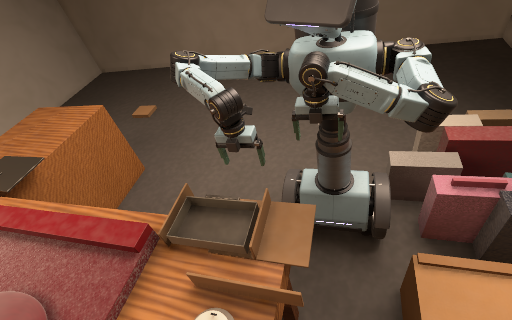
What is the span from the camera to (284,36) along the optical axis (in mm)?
3339

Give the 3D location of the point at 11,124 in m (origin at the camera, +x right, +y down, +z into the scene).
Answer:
(-2.871, -0.417, 3.282)

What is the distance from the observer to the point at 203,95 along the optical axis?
2.464 ft

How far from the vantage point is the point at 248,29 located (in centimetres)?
338.6

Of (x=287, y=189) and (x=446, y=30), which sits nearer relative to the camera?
(x=287, y=189)

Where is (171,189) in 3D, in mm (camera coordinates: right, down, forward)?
(-664, 232, 2196)

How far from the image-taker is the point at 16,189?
1.50 meters

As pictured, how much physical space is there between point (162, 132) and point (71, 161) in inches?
42.98

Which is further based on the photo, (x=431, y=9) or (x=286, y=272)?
(x=431, y=9)

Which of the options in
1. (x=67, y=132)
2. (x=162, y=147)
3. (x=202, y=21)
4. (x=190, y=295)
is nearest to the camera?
(x=190, y=295)

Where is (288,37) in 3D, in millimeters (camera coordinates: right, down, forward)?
(388, -1462, 3336)

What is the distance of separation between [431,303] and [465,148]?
3.070 ft

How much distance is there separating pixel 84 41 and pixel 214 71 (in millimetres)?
4210

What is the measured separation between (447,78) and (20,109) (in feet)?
15.22

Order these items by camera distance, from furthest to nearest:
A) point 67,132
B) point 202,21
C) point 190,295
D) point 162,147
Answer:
point 202,21 > point 162,147 > point 67,132 > point 190,295

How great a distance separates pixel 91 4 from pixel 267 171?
3452mm

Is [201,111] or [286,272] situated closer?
[286,272]

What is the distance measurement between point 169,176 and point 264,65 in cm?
155.9

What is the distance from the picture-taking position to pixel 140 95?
3553 millimetres

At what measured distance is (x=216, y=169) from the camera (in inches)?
88.91

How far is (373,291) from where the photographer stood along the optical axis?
4.533 ft

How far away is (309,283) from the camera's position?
1.47m

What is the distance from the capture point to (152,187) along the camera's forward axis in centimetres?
225.8
